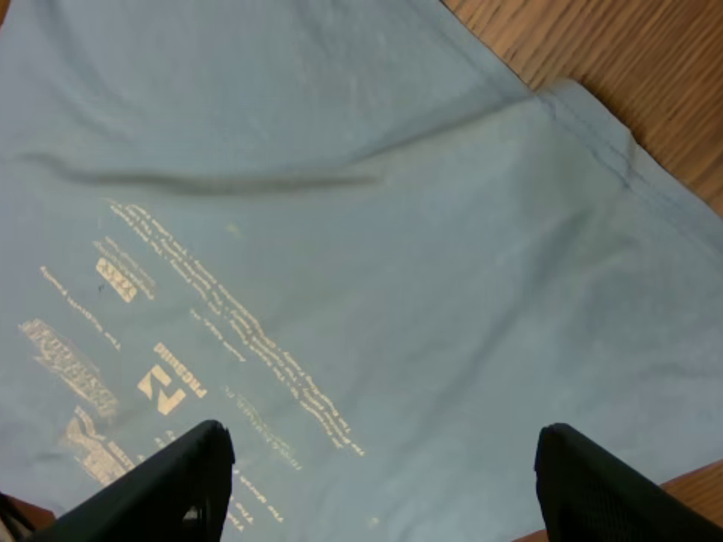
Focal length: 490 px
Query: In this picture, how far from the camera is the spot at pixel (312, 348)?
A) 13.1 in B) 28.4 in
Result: A)
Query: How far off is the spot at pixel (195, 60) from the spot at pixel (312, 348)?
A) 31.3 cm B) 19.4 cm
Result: B)
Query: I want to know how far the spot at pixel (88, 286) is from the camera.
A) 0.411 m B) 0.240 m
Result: A)
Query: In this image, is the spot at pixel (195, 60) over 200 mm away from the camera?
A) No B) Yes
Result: B)
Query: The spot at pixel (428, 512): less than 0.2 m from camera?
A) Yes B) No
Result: B)
